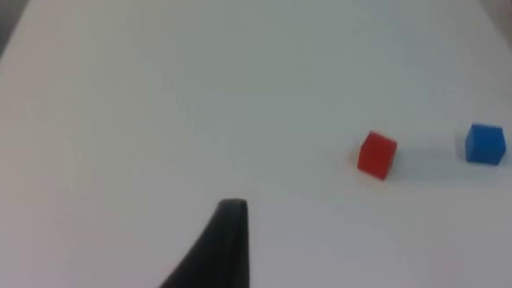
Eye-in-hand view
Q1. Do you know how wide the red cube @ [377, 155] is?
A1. 0.032 metres

